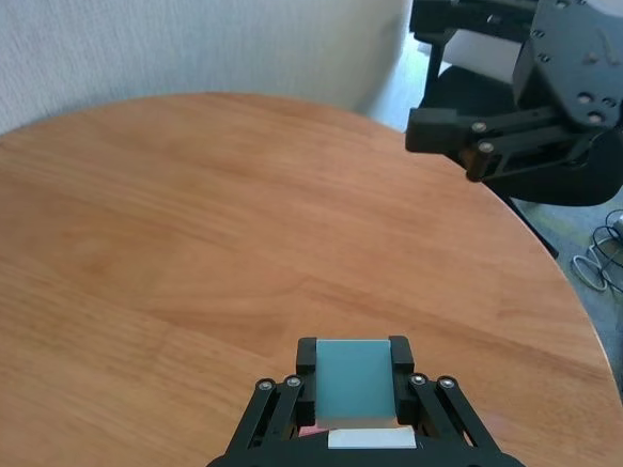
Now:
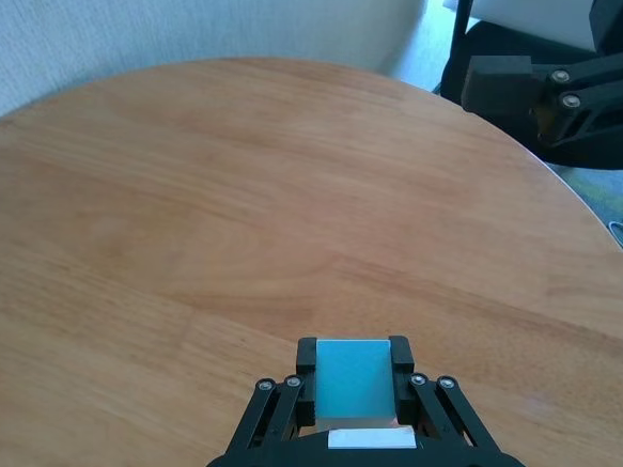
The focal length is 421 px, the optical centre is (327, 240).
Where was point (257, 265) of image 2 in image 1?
[231, 285]
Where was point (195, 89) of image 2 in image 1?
[179, 120]
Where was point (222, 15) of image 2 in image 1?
[208, 53]
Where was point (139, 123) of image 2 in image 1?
[125, 150]
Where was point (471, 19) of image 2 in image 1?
[444, 64]
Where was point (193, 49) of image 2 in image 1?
[179, 83]
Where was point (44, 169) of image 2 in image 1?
[30, 190]
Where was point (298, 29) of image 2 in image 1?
[280, 67]
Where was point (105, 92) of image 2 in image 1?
[93, 120]
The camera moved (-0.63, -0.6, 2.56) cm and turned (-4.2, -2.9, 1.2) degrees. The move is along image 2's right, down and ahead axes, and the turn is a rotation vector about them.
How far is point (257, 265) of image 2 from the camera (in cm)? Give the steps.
Same point in image 1: (231, 285)
Lens distortion: small
Corrected for the turn = (231, 285) rotated by (4.2, 2.9, -1.2) degrees = (254, 255)
Disparity in y = 255 - 265 = -10 px
Pixels from centre = 255 - 240 = 15 px
Depth = (focal length * move down - pixels from centre * move ahead) / disparity = (421 * (-0.6) - 15 * 2.56) / (-10) = (-252.6 - 38.4) / (-10) = -291 / (-10) = 29.1 cm
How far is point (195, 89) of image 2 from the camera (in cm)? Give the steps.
Same point in image 1: (179, 120)
Lens distortion: small
Corrected for the turn = (179, 120) rotated by (4.2, 2.9, -1.2) degrees = (197, 91)
Disparity in x = 197 - 195 = 2 px, too small to triangulate
Depth by eye ≈ 41.6 cm
